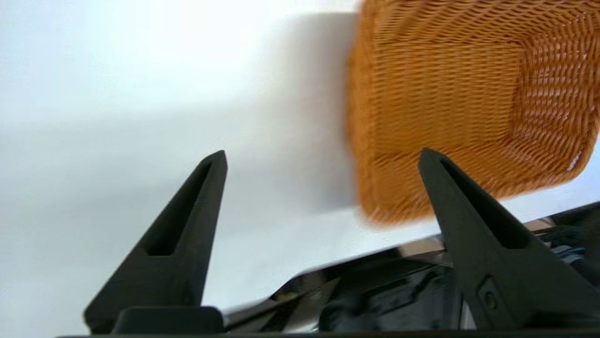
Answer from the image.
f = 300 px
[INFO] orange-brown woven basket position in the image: (461,108)
